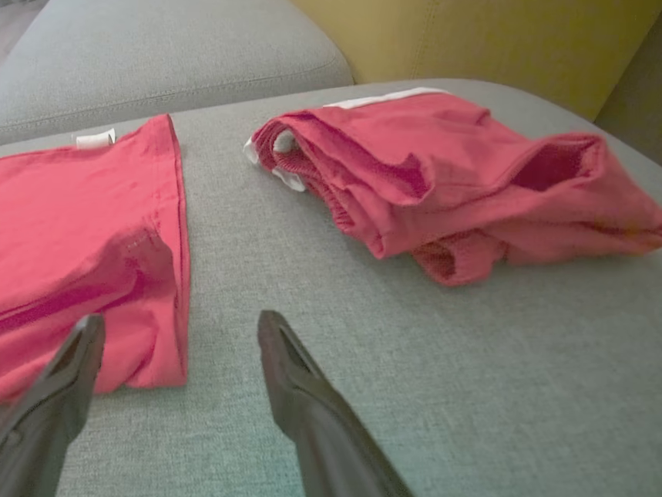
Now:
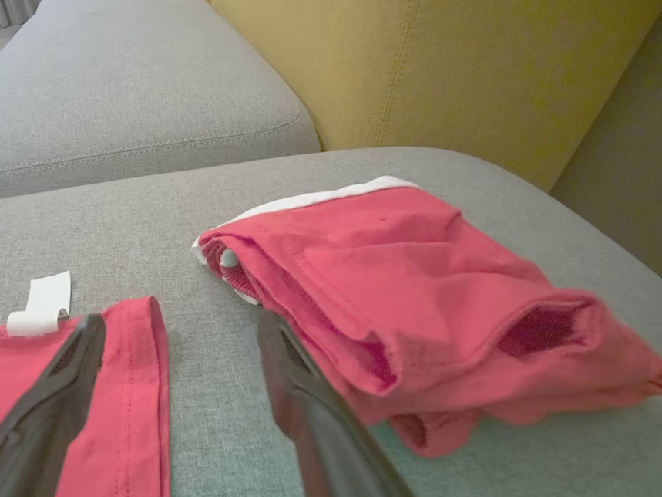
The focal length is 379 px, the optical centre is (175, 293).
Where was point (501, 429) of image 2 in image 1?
[521, 274]
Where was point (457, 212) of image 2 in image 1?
[486, 111]
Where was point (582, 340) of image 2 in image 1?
[588, 173]
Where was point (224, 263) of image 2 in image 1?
[278, 148]
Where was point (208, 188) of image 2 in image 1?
[252, 112]
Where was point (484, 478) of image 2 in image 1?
[504, 306]
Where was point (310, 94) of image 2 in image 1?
[345, 39]
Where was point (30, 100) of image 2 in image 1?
[75, 52]
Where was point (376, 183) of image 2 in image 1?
[412, 91]
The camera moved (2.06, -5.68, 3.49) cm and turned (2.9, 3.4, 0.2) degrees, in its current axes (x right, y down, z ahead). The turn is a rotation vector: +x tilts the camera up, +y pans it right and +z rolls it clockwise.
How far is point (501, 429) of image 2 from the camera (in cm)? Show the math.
Same point in image 1: (521, 274)
Lens distortion: too large to triangulate
Estimated depth ≈ 15.2 cm
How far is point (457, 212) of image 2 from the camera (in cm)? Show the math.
Same point in image 1: (486, 111)
Lens distortion: too large to triangulate
Estimated depth ≈ 20.7 cm
